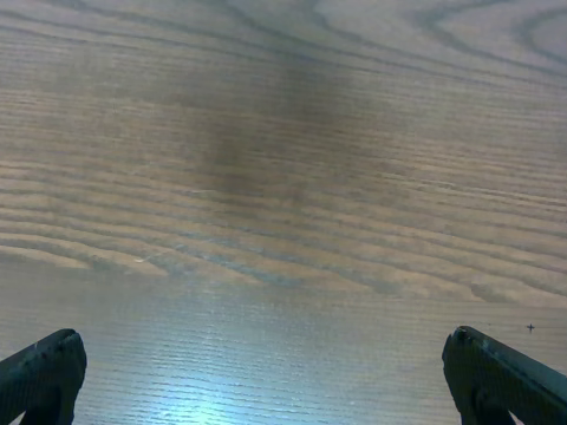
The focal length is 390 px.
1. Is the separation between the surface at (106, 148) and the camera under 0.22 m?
no
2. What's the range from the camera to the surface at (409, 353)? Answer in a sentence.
The camera is 0.300 m from the surface at (409, 353).
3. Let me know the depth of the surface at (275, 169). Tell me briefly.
About 0.318 m.
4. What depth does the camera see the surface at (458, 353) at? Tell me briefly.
About 0.092 m.
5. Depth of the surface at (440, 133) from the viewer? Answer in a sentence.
That's 0.337 m.
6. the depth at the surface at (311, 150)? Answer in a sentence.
That's 0.324 m.
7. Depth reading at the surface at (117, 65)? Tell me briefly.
About 0.324 m.
